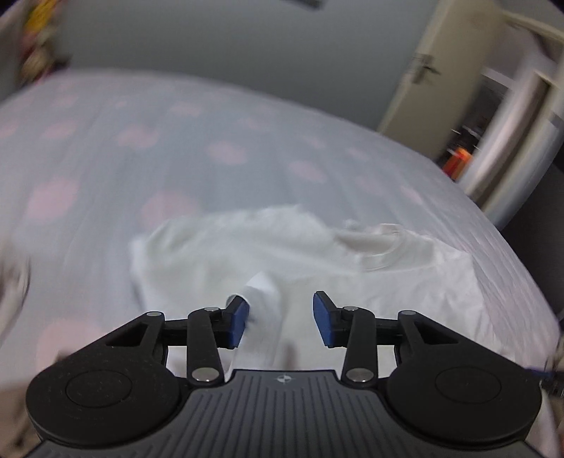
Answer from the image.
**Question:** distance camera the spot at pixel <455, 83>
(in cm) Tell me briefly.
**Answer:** From where the picture was taken, the spot at pixel <455, 83> is about 134.3 centimeters away.

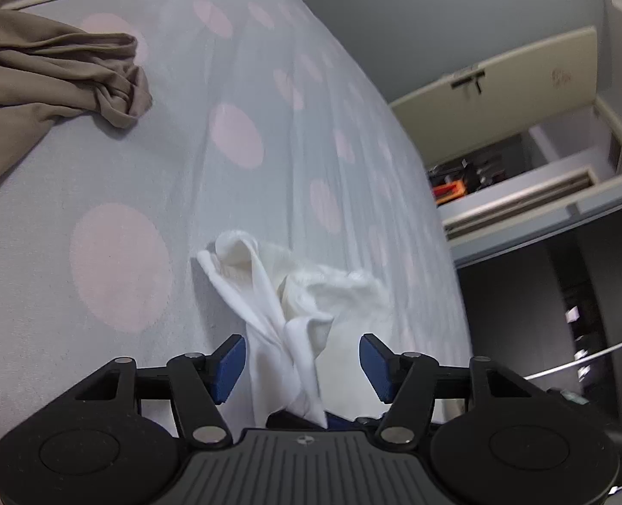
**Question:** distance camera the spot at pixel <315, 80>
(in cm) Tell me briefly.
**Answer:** From where the picture was taken, the spot at pixel <315, 80> is about 44.3 centimeters away.

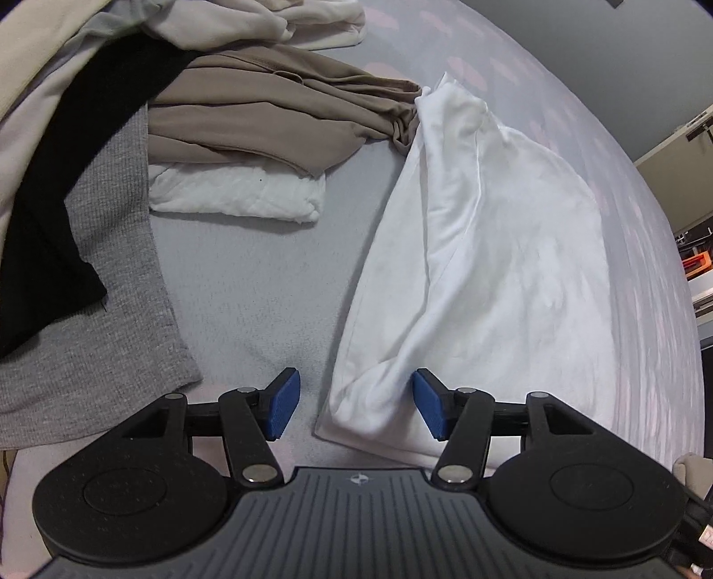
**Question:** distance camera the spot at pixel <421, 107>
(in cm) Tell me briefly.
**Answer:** From where the picture was taken, the spot at pixel <421, 107> is about 19.7 centimeters away.

